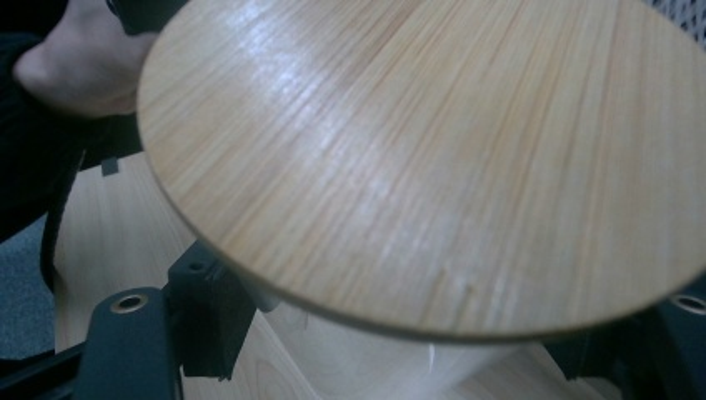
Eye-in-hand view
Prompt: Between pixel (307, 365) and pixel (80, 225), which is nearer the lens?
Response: The nearer to the camera, of pixel (80, 225) and pixel (307, 365), is pixel (307, 365).

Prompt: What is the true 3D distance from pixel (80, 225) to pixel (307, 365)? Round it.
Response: The distance separating pixel (80, 225) and pixel (307, 365) is roughly 33 centimeters.

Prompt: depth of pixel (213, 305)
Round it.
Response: Pixel (213, 305) sits 7 centimeters from the camera.

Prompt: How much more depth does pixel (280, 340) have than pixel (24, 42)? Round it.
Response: The front-to-back separation from pixel (24, 42) back to pixel (280, 340) is 9 centimeters.

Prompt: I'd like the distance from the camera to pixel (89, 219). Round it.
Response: From the lens, pixel (89, 219) is about 43 centimeters away.

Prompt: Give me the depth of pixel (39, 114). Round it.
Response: Pixel (39, 114) has a depth from the camera of 21 centimeters.

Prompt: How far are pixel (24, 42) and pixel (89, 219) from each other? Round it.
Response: From pixel (24, 42) to pixel (89, 219) it is 28 centimeters.

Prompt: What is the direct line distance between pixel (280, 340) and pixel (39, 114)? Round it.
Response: Straight-line distance, pixel (280, 340) to pixel (39, 114): 22 centimeters.

